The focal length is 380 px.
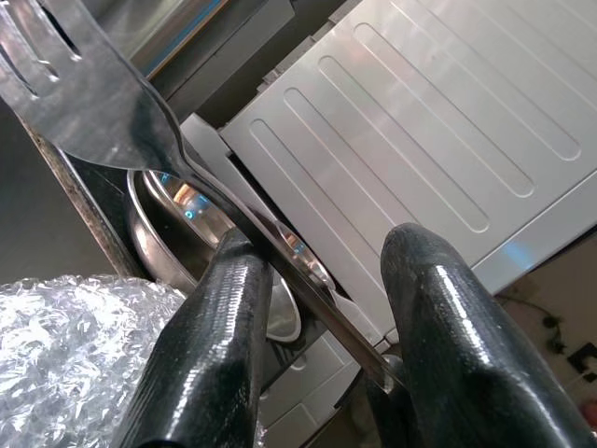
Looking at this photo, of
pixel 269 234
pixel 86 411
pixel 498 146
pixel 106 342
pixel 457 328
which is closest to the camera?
pixel 457 328

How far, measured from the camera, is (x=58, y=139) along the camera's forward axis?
0.273 feet

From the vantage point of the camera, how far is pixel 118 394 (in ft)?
0.399

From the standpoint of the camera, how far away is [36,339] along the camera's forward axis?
0.374 ft

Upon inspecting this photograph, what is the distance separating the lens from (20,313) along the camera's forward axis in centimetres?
11.6

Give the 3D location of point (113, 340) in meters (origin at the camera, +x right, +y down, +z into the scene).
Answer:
(-0.069, 0.043, 0.136)

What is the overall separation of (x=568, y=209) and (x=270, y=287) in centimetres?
62.1

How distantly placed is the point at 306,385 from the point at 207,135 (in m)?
0.458

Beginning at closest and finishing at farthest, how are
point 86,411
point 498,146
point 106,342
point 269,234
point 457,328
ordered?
point 457,328, point 269,234, point 86,411, point 106,342, point 498,146

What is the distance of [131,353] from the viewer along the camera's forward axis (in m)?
0.138

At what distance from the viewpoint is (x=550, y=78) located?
0.566 meters

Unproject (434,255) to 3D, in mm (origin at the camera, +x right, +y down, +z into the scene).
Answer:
(27, 7, 75)

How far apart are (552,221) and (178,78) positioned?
55.5 cm

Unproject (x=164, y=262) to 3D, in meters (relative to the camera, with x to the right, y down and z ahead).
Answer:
(-0.081, 0.024, 0.221)

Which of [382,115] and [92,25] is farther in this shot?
[382,115]

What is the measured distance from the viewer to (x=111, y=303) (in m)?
0.148

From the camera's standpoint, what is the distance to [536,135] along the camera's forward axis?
1.848 feet

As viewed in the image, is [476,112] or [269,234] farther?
[476,112]

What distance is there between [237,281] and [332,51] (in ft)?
2.157

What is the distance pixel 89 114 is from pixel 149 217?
0.159 meters

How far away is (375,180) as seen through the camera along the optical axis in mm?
618

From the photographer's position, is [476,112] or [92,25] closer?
[92,25]

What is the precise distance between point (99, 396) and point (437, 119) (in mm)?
603
